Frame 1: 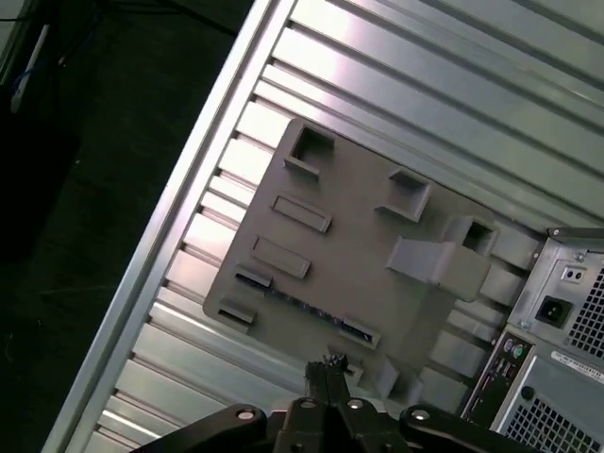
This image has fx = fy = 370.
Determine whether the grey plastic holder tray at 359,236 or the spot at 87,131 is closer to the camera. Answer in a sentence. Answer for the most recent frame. Of the grey plastic holder tray at 359,236 and the spot at 87,131, the camera is closer to the grey plastic holder tray at 359,236.
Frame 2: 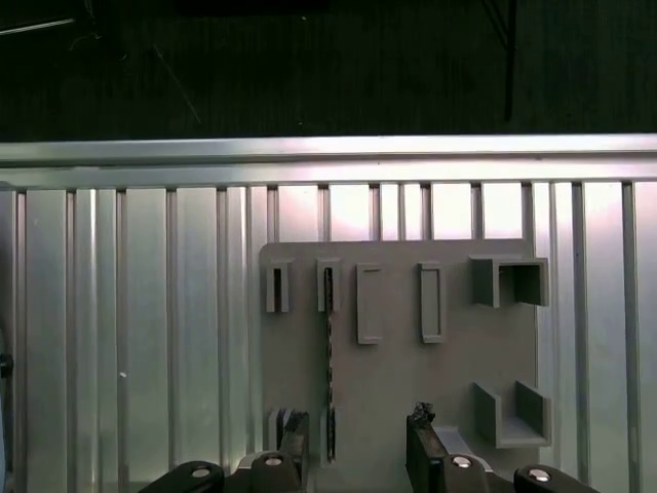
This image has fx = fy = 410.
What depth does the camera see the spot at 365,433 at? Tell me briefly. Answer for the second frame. The scene depth at the spot at 365,433 is 30.6 cm.
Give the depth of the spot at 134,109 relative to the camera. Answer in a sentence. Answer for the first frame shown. Measured from the camera, the spot at 134,109 is 116.9 cm away.
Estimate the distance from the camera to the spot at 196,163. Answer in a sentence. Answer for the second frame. The spot at 196,163 has a depth from the camera of 32.1 cm.
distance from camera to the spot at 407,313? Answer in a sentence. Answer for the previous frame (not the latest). The spot at 407,313 appears at a camera distance of 35.7 cm.
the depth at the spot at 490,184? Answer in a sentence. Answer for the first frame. The camera sees the spot at 490,184 at a depth of 36.1 cm.
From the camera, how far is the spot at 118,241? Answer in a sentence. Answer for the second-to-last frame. Looking through the camera, the spot at 118,241 is about 117.4 cm away.
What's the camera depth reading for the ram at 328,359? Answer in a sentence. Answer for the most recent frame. By my estimate, the ram at 328,359 is 29.8 cm from the camera.
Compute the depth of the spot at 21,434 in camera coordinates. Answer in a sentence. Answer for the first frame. The spot at 21,434 appears at a camera distance of 119.6 cm.
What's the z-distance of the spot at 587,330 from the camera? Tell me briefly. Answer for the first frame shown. The scene depth at the spot at 587,330 is 28.5 cm.
